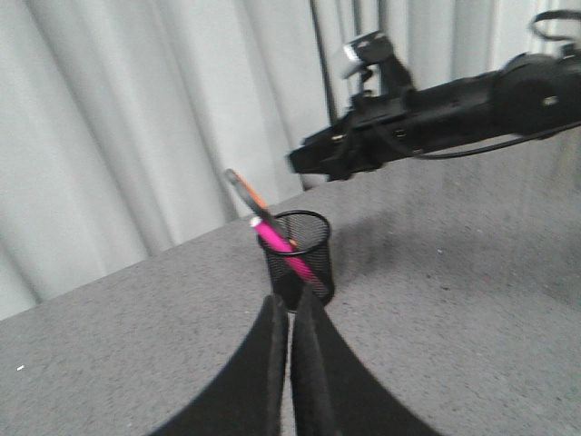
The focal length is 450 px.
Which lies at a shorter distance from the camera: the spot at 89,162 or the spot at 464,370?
the spot at 464,370
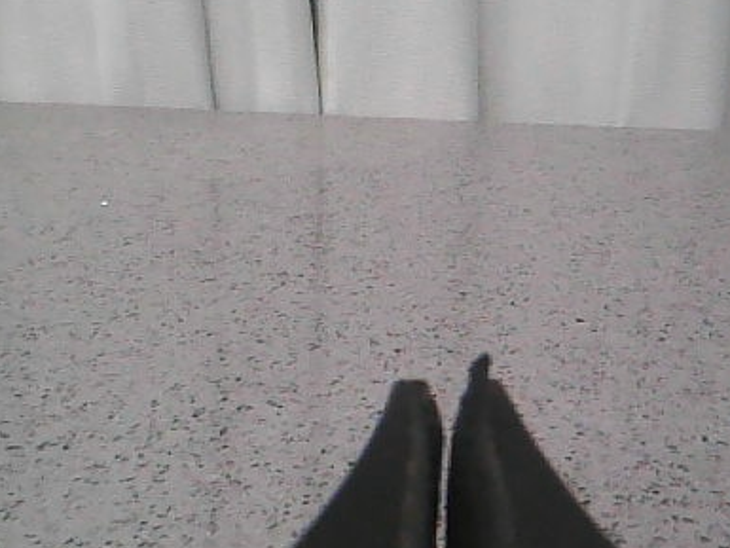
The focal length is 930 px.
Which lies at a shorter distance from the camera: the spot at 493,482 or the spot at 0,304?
the spot at 493,482
